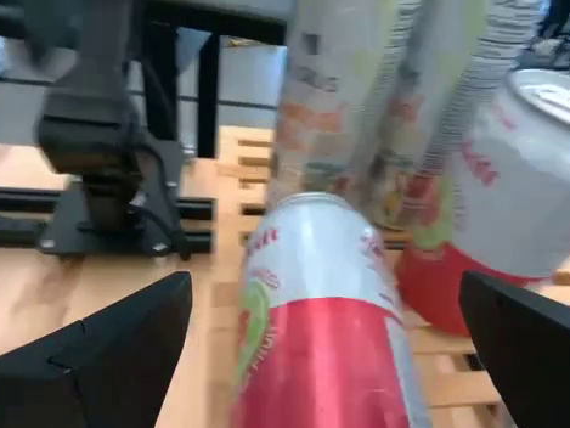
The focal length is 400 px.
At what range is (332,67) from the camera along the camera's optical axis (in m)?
0.176

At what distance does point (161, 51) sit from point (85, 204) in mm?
471

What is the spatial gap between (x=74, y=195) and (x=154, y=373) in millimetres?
418

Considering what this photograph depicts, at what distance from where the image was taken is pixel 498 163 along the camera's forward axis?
145 mm

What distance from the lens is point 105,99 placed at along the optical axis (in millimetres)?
330

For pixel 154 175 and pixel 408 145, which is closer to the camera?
pixel 408 145

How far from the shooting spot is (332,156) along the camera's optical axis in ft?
0.680

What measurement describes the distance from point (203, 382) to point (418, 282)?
0.731 ft

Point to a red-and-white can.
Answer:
(321,325)

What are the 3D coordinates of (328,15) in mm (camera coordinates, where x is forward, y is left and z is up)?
(166, -19, 84)

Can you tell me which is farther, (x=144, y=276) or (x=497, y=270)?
(x=144, y=276)

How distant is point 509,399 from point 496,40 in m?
0.161

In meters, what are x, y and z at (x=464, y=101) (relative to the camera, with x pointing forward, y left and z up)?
(0.201, -0.093, 0.058)

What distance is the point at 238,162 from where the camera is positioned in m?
0.291

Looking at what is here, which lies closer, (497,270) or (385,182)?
(497,270)

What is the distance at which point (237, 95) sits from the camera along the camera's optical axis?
97.67 inches

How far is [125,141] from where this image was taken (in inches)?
13.22

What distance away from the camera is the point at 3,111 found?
2.052 m
